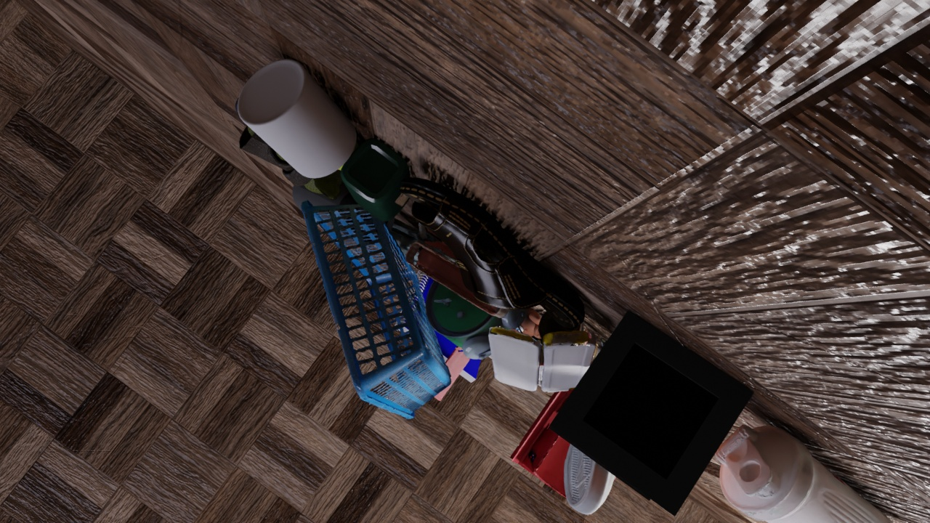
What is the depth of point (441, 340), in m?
1.209
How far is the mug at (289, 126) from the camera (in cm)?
68.7
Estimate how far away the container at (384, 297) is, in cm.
93.8
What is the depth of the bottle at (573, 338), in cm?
88.7
